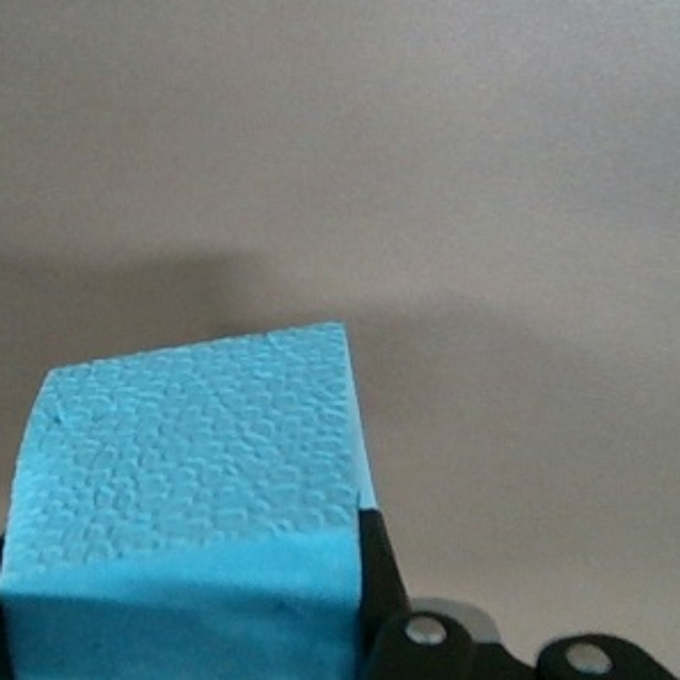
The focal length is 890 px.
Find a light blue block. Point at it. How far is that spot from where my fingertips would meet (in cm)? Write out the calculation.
Where the fingertips would meet: at (196, 548), depth ≈ 16.4 cm
Light blue block: at (182, 587), depth ≈ 11.9 cm
Forward = object depth - fingertip depth = 11.9 - 16.4 = -4.5 cm
Right of the fingertips ≈ 0.1 cm
Down from the fingertips ≈ -1.1 cm
Straight-line distance = √(forward² + right² + down²) = √((-4.5)² + 0.1² + (-1.1)²) = 4.6 cm
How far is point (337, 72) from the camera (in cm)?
19.9
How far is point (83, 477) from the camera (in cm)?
13.5
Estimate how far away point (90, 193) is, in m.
0.214
